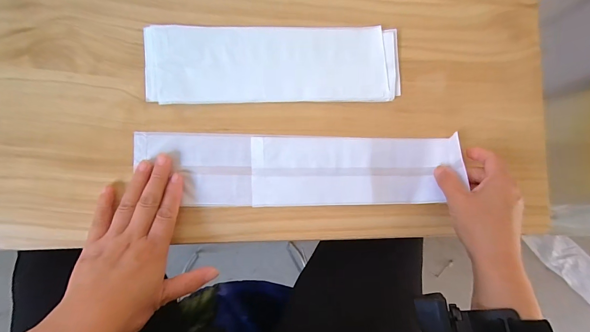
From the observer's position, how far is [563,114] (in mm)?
544

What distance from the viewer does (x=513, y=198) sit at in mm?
276

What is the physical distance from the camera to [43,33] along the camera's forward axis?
303mm

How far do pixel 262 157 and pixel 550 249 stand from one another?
1.10 meters

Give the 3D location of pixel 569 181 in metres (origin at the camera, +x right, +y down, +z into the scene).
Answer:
(0.485, 0.028, 0.537)

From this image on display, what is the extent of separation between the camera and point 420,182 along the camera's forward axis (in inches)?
13.84

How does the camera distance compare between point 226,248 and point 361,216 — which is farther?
point 226,248

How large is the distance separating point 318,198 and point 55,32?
31.7 cm

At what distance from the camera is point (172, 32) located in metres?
0.32

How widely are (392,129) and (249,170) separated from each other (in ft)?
0.56

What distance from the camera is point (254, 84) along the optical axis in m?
0.33

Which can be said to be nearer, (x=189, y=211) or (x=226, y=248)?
(x=189, y=211)

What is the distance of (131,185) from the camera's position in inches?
11.57

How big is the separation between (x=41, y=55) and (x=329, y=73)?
0.959 ft

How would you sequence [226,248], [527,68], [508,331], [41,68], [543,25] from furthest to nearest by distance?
[226,248]
[543,25]
[527,68]
[41,68]
[508,331]

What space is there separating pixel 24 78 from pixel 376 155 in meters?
0.37

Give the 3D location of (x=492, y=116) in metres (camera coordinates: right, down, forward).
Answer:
(0.246, -0.061, 0.379)

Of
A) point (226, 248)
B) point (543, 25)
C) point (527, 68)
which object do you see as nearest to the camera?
point (527, 68)

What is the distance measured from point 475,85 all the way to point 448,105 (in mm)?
47

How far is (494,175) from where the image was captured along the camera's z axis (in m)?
0.30

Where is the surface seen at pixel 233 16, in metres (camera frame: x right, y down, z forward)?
(-0.068, -0.166, 0.339)

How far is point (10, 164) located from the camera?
303 millimetres

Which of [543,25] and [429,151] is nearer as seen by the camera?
[429,151]
